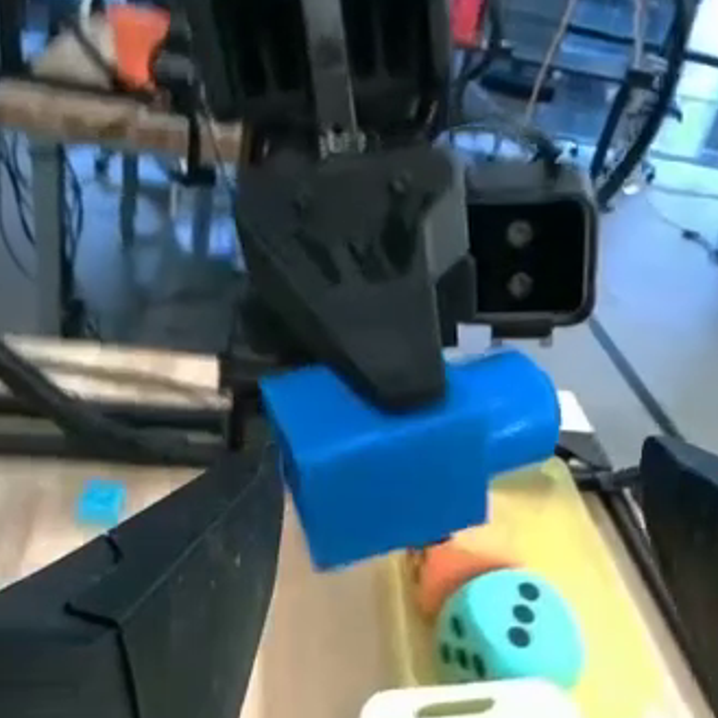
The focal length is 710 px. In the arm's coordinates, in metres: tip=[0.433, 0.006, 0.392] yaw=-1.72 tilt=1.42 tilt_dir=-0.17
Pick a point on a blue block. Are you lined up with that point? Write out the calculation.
Blue block: at (387, 472)
Going straight down, the gripper lands: below the image
Offset right in the image: about -0.013 m
Offset up in the image: about 0.015 m
Image right, in the arm's axes = (cos(yaw), sin(yaw)) = (cos(-1.72), sin(-1.72)) = (-0.149, -0.989)
Image up, in the arm's axes = (-sin(yaw), cos(yaw)) = (0.989, -0.149)
Move = offset right * image right + offset up * image up = -0.013 * (-0.149, -0.989) + 0.015 * (0.989, -0.149) = (0.017, 0.011) m
New position = tip + move = (0.433, 0.006) + (0.017, 0.011) = (0.450, 0.017) m
Distance to move = sqrt(0.017^2 + 0.011^2) = 0.02025 m
Lined up (within 0.02 m)? 0.02025 >= 0.02, so no
